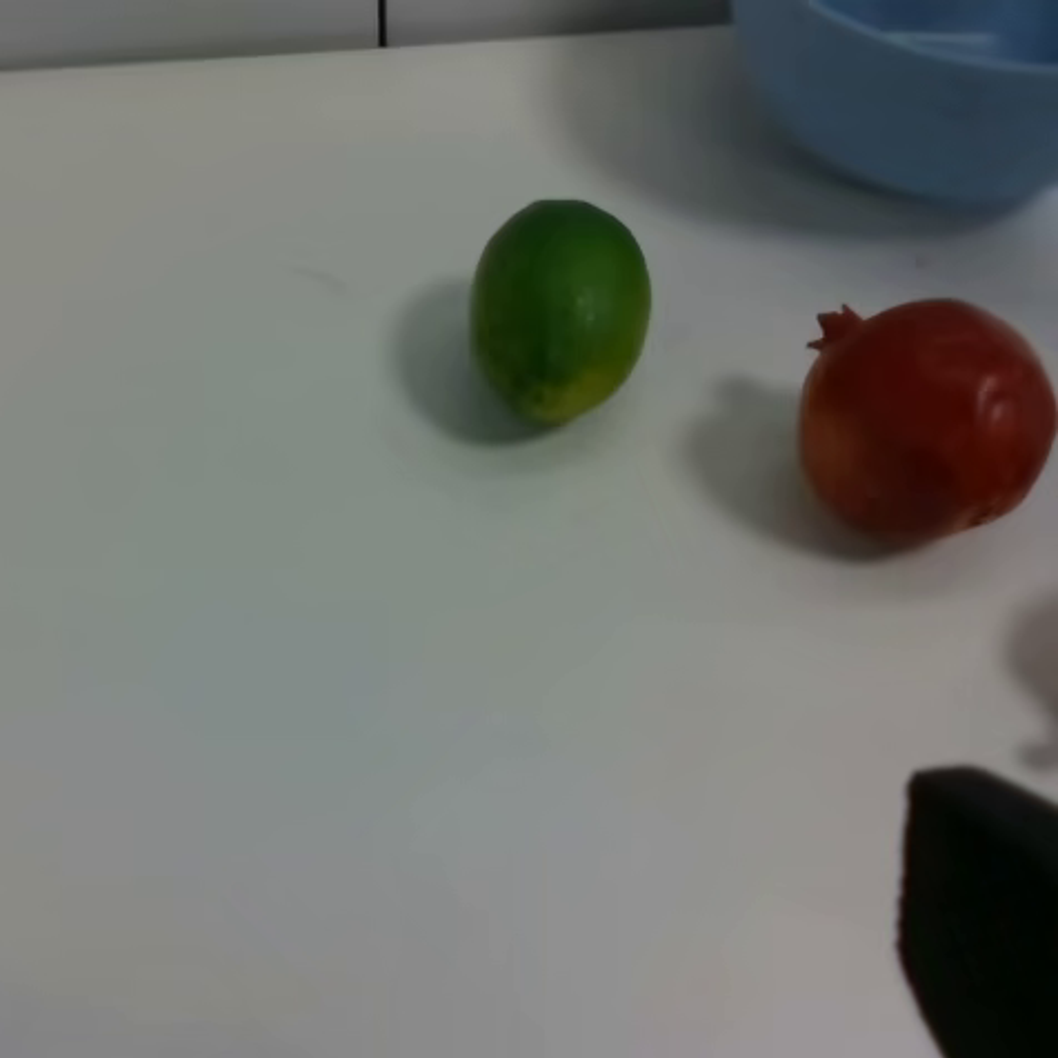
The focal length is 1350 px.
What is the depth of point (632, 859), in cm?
37.5
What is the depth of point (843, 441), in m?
0.41
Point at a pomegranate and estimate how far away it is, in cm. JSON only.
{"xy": [923, 421], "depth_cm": 39.5}
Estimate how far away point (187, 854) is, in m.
0.38
